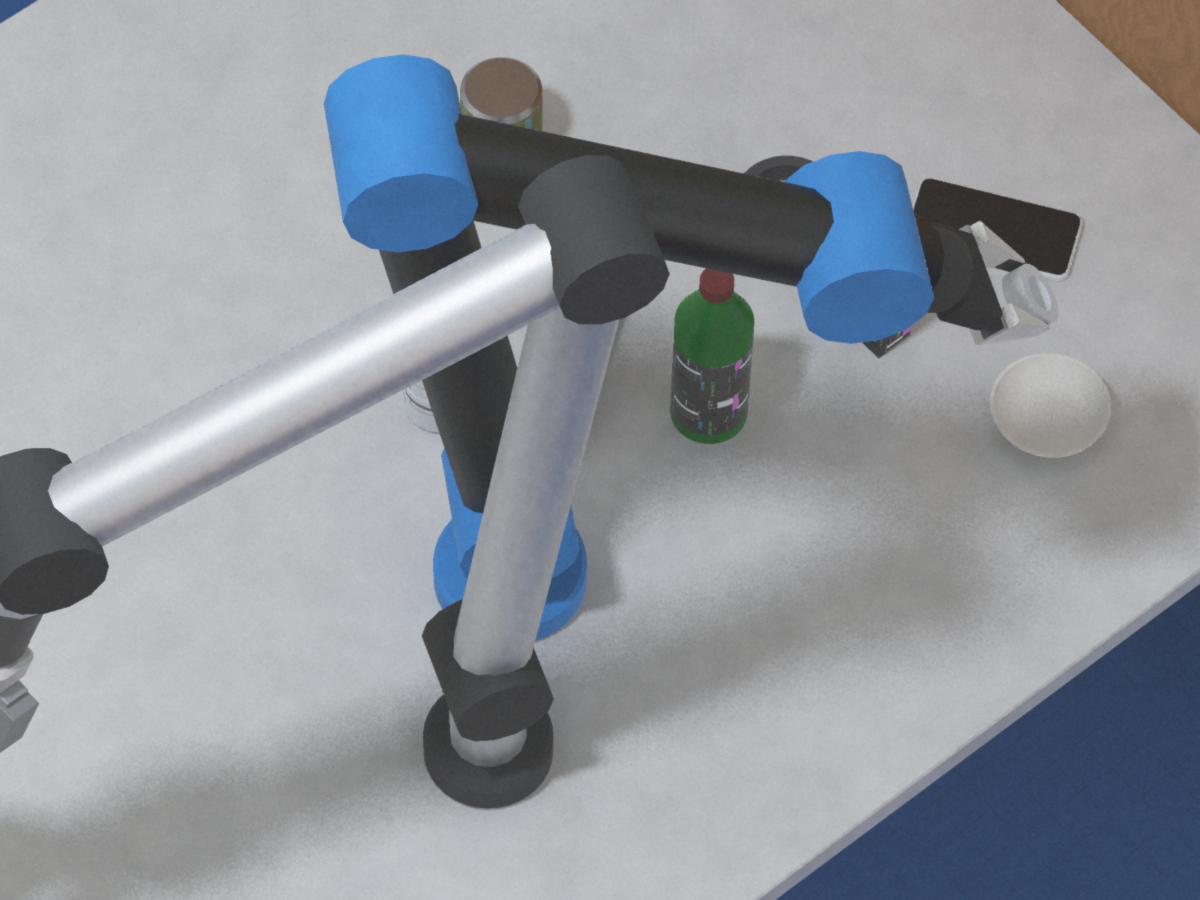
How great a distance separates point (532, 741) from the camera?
4.110 metres

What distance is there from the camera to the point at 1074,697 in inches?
194.34

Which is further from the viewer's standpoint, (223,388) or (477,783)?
(477,783)

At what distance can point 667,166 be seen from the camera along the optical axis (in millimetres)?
3685

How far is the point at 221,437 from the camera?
3.526 m

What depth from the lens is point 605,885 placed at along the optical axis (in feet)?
13.382

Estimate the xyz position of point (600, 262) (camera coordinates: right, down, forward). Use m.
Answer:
(0.000, -0.133, 3.473)

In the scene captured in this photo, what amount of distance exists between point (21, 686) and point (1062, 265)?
1.159 meters

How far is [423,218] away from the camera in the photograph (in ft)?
11.947

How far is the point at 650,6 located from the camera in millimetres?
4558

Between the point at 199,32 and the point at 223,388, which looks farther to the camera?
the point at 199,32

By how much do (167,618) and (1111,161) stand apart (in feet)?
3.195

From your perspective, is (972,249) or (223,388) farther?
(972,249)

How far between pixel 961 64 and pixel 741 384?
465 mm

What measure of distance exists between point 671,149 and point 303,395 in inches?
40.18

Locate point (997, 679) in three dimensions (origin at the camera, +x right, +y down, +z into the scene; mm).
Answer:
(341, 197, 4187)

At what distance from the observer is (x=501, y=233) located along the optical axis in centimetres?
442.2

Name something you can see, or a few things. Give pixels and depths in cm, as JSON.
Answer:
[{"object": "bottle", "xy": [711, 361], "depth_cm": 419.3}, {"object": "bowl", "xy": [1050, 405], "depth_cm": 432.9}]
